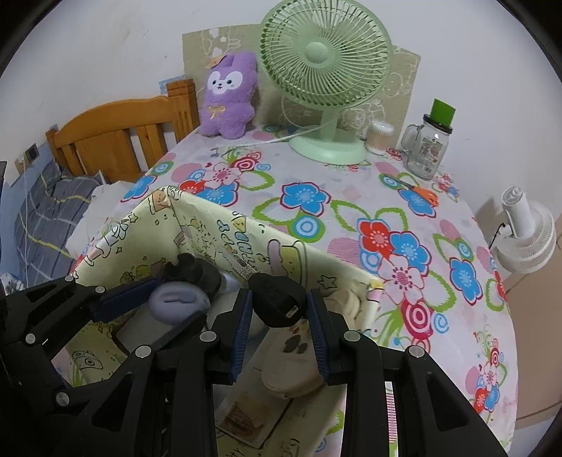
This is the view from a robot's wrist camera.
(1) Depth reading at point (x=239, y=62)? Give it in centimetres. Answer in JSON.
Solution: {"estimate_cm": 36.4}
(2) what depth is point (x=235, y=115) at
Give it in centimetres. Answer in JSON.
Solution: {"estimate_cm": 41.3}
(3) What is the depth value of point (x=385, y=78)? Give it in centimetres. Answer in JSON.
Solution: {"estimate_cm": 22.8}
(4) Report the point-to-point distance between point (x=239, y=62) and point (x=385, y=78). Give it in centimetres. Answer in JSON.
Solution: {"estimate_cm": 32.8}
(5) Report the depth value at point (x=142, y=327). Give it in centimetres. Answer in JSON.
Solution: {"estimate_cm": 17.5}
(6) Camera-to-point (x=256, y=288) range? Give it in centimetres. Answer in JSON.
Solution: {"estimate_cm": 12.5}
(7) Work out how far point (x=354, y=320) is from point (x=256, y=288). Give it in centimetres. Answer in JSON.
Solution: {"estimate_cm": 6.0}
